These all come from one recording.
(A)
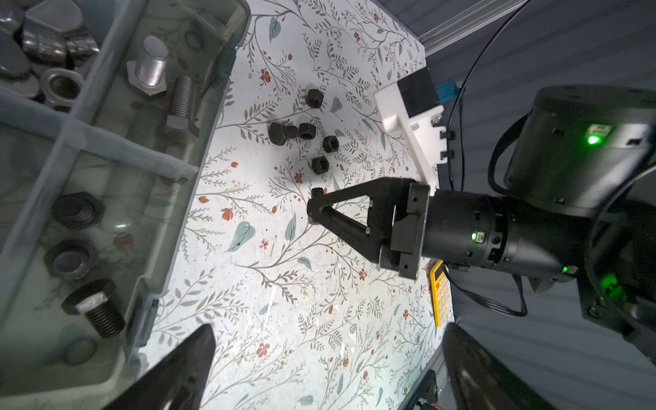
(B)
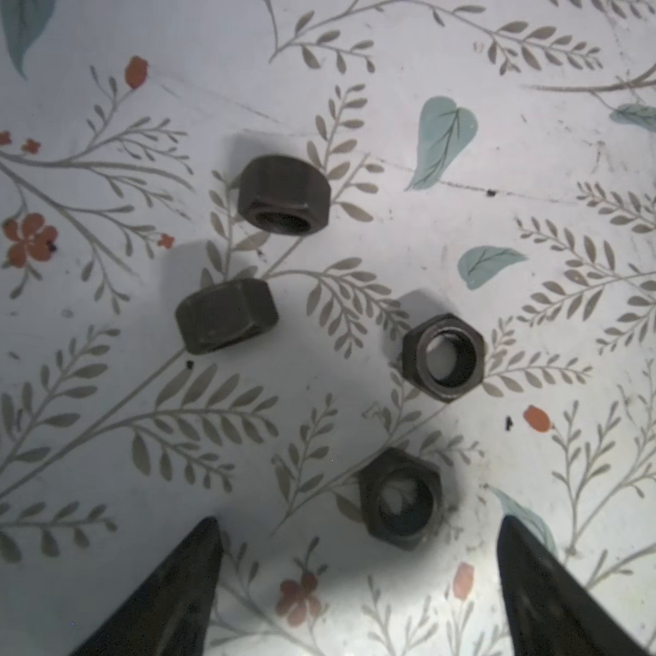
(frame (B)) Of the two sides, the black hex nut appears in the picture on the right.
